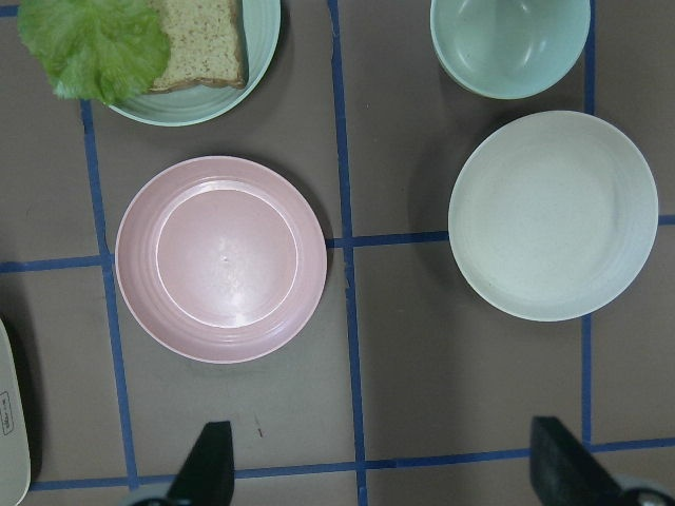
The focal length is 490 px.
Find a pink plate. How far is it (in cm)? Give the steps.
Position in the image: (222, 248)
Opposite edges: (116, 259), (325, 259)
Span in pixels = 325 − 116 = 209 px
Real span ≈ 20.3 cm
Depth = focal length × real span ÷ span in pixels = 490 × 20.3 ÷ 209 = 47.6 cm
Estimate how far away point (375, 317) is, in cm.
50.4
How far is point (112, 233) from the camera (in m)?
0.490
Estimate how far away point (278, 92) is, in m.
0.473
